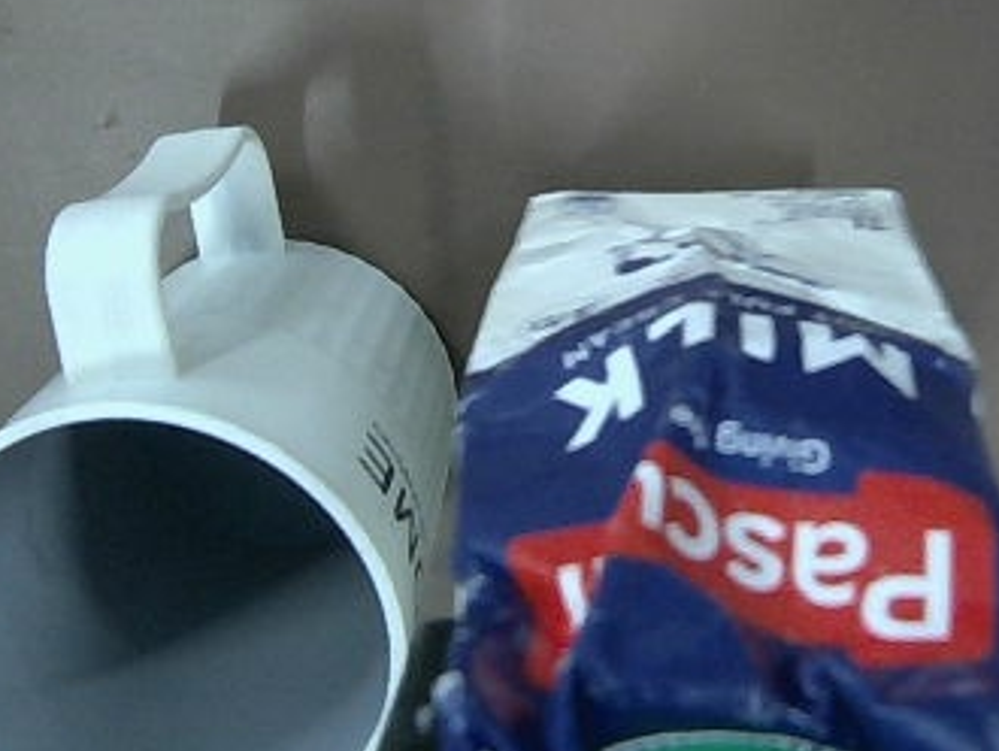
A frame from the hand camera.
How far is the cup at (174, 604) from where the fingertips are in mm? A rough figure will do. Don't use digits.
One hundred sixty-six millimetres
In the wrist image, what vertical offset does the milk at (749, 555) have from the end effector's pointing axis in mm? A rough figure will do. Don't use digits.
Up by twenty-five millimetres
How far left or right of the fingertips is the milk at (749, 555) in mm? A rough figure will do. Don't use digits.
Right by three millimetres
